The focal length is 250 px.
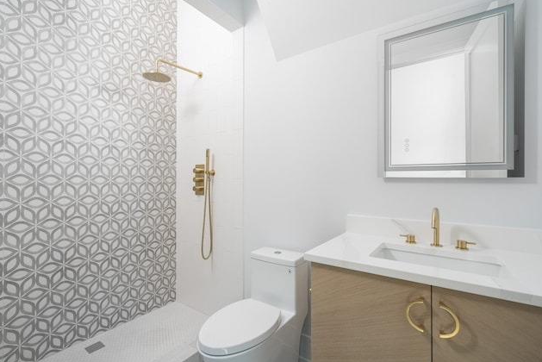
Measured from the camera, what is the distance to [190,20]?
221cm

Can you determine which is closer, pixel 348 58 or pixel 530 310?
pixel 530 310

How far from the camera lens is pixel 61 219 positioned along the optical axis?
1634 mm

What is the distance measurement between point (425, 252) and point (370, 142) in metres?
0.60

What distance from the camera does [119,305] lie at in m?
1.91

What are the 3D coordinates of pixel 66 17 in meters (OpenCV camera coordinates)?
(-1.36, -1.08, 1.65)

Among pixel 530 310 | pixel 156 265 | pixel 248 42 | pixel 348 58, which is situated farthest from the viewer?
pixel 156 265

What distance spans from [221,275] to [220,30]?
1.96 m

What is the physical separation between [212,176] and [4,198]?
122 cm

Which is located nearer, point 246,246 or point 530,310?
point 530,310

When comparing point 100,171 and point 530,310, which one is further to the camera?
point 100,171

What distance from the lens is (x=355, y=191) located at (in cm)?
139

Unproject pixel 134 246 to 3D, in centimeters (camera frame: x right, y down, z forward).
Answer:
(-112, 54, 203)

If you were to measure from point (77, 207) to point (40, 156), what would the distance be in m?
0.38

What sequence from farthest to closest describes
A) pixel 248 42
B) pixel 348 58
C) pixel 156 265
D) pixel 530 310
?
pixel 156 265
pixel 248 42
pixel 348 58
pixel 530 310

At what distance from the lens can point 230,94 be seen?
193 centimetres

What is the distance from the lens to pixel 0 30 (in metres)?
1.41

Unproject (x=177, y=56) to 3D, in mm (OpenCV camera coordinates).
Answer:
(-873, -1167, 2326)

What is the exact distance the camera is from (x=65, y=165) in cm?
165

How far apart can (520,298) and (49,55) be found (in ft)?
8.25

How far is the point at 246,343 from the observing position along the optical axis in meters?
1.08

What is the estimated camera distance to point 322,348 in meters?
0.98

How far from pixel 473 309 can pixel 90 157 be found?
2228 millimetres
